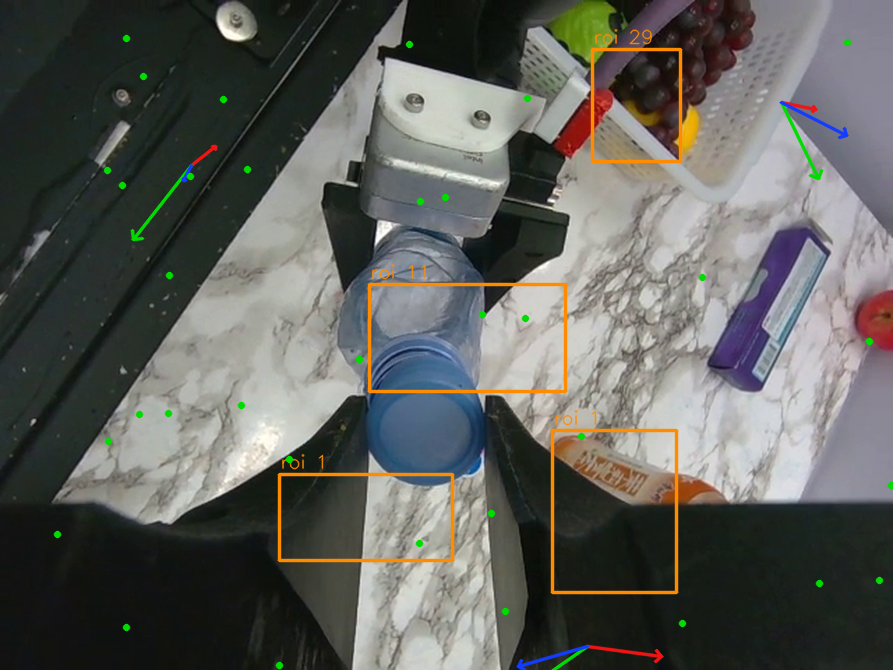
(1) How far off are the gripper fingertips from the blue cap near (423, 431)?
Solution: 1.0 cm
